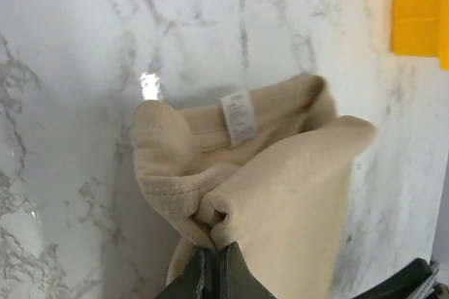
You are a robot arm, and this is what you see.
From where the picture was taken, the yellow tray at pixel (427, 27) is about 352 millimetres away.
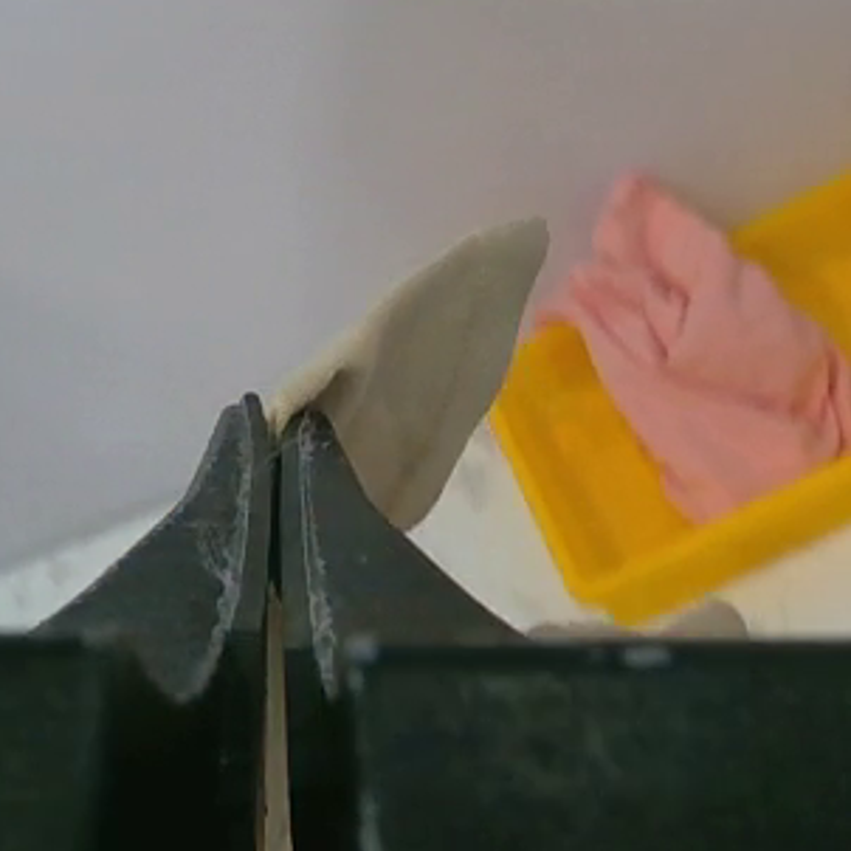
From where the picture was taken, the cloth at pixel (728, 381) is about 701 millimetres away.
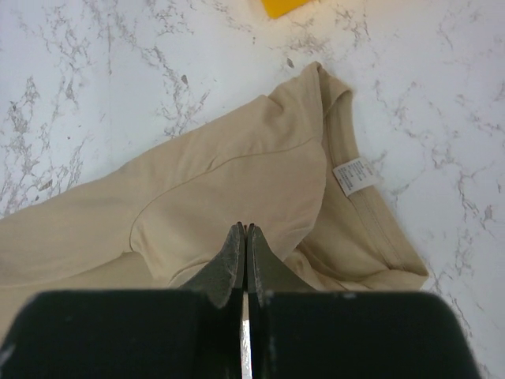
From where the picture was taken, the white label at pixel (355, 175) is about 274 millimetres away.
